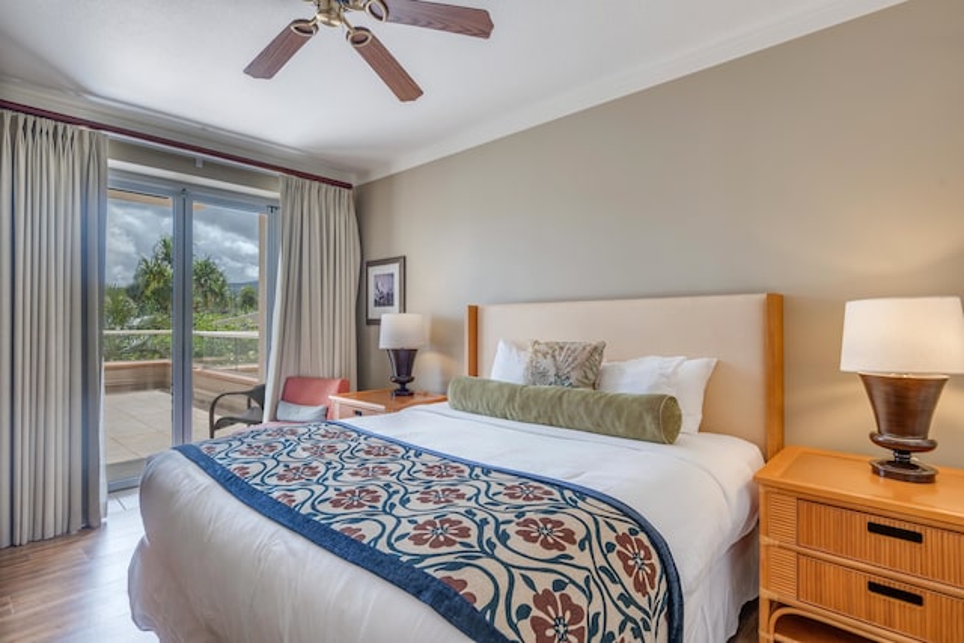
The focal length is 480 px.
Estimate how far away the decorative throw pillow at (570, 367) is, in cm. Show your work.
Endpoints: (527, 362), (601, 366)
Real span ~ 37.4 cm
Span in pixels = sqrt((601 - 527)**2 + (366 - 362)**2) = 74 px
Distance from the camera = focal length * real span / span in pixels = 480 * 37.4 / 74 = 242.6 cm
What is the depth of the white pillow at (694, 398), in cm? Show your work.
Endpoints: (702, 357), (682, 433)
Real span ~ 35.2 cm
Span in pixels = sqrt((702 - 682)**2 + (433 - 357)**2) = 79 px
Distance from the camera = focal length * real span / span in pixels = 480 * 35.2 / 79 = 213.9 cm
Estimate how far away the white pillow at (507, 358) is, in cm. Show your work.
Endpoints: (514, 341), (505, 382)
Real span ~ 23.9 cm
Span in pixels = sqrt((514 - 505)**2 + (382 - 341)**2) = 42 px
Distance from the camera = focal length * real span / span in pixels = 480 * 23.9 / 42 = 273.1 cm
